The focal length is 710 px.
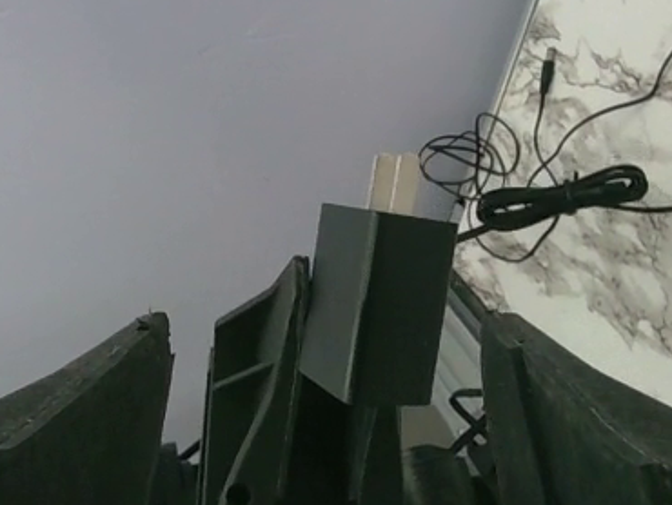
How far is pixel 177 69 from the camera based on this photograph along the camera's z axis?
563mm

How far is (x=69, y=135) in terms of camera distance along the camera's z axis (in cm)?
56.2

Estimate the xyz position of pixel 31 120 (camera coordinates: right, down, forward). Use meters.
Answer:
(-0.232, -0.101, 0.546)

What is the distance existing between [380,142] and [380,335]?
0.499m

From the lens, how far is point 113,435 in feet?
0.375

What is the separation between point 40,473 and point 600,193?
18.20 inches

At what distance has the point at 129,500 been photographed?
121 mm

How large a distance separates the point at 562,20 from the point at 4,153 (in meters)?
0.442

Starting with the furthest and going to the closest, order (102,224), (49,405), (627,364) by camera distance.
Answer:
1. (102,224)
2. (627,364)
3. (49,405)

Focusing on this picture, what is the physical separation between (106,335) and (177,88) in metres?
0.247

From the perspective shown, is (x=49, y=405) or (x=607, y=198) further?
(x=607, y=198)

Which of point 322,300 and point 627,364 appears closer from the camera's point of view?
point 322,300

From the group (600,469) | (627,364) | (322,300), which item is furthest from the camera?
(627,364)

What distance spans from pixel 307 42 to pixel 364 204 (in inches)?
6.75

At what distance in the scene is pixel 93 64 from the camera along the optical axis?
21.27 inches

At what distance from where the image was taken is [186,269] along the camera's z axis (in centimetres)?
66.5

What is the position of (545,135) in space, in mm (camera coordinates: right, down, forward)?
(166, -93, 555)

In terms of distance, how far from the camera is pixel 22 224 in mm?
586

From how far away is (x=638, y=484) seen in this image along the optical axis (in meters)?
0.065

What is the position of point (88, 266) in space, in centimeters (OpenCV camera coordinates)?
(-21.6, 1.2, 62.8)

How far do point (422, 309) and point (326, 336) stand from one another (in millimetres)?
28

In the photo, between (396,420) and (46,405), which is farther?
(396,420)

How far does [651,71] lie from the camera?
461mm
